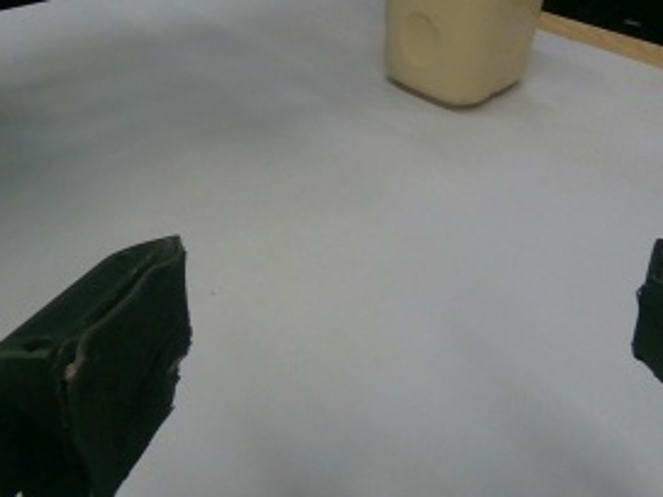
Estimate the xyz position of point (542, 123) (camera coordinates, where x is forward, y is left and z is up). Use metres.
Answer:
(0.328, -0.134, 0.080)

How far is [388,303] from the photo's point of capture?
0.741ft

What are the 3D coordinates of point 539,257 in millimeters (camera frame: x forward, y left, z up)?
(242, -97, -4)

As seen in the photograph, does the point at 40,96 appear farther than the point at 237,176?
Yes

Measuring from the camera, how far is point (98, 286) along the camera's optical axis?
74mm

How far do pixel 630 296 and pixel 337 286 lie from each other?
127 mm

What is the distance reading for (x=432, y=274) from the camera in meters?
0.237

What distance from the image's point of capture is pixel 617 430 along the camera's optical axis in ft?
0.589

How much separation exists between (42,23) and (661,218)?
19.89 inches

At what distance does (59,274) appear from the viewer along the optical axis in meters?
0.247

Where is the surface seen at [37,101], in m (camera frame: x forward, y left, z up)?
(0.368, 0.200, 0.101)

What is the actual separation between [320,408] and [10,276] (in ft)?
0.517

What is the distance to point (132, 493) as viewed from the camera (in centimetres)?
17.3

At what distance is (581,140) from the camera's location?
1.027 ft

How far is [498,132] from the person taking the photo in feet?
1.056

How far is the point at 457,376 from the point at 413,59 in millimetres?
221

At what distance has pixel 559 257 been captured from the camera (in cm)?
24.2

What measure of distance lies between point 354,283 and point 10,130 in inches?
9.99

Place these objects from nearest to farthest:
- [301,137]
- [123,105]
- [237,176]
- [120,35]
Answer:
[237,176]
[301,137]
[123,105]
[120,35]

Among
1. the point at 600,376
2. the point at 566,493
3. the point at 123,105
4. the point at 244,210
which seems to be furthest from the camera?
the point at 123,105

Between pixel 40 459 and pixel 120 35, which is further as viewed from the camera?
pixel 120 35

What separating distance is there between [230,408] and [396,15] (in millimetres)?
259

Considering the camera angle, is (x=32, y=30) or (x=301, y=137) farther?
(x=32, y=30)
